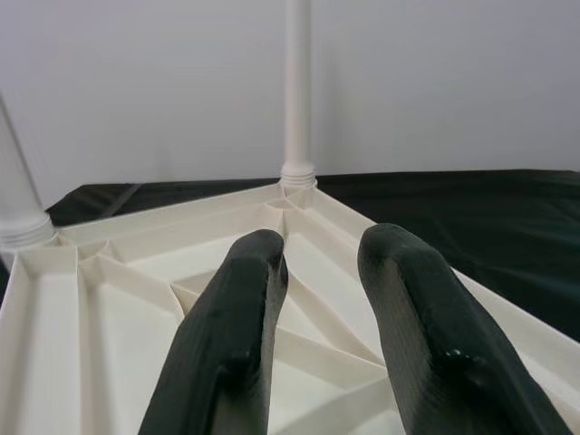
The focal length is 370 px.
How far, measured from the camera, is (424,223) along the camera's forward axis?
1.469 ft

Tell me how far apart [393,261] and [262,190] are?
392 mm

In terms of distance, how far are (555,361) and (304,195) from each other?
0.305 m

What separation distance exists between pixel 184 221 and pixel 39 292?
14.4 cm

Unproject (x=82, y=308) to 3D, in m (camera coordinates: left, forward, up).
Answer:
(0.168, 0.293, -0.074)

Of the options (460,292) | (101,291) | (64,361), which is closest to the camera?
(460,292)

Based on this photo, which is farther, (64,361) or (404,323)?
(64,361)

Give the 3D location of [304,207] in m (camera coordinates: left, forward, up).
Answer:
(-0.015, 0.458, 0.011)

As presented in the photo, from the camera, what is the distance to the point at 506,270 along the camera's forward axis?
1.156 feet

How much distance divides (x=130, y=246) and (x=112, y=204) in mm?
189

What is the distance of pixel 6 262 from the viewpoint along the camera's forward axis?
332mm

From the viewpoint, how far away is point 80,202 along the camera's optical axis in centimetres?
53.3

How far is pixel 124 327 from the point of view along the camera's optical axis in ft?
0.911

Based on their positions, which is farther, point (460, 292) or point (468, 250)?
point (468, 250)

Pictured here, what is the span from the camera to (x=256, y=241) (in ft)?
0.296

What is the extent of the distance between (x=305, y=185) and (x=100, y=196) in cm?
32.1

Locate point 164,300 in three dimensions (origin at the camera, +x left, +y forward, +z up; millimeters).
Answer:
(99, 284, -65)

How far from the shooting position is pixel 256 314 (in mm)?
61

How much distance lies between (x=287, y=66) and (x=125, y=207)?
294mm

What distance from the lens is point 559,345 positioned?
235 millimetres

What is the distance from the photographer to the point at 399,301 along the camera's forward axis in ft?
0.234

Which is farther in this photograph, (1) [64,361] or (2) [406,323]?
(1) [64,361]

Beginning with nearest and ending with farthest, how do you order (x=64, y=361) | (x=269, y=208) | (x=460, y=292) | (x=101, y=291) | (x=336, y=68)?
1. (x=460, y=292)
2. (x=64, y=361)
3. (x=101, y=291)
4. (x=269, y=208)
5. (x=336, y=68)
